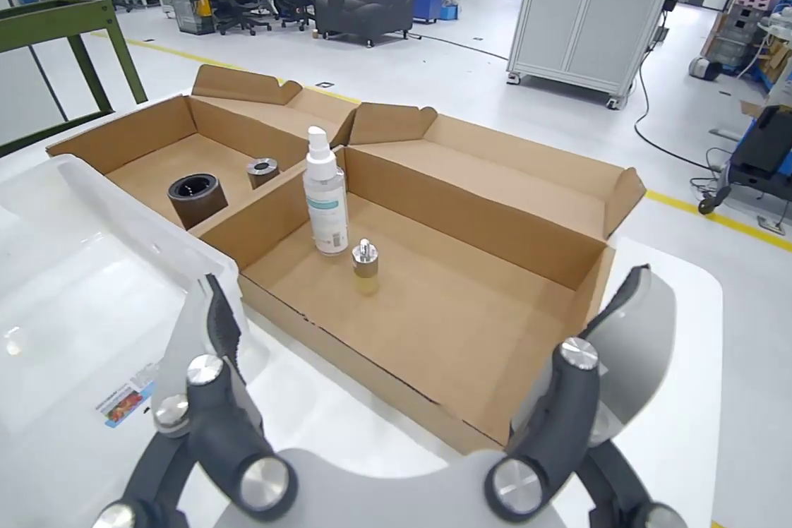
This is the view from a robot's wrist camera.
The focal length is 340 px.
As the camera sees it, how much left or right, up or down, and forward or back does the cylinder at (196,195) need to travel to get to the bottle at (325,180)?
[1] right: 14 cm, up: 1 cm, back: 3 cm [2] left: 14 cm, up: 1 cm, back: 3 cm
1
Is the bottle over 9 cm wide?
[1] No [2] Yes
1
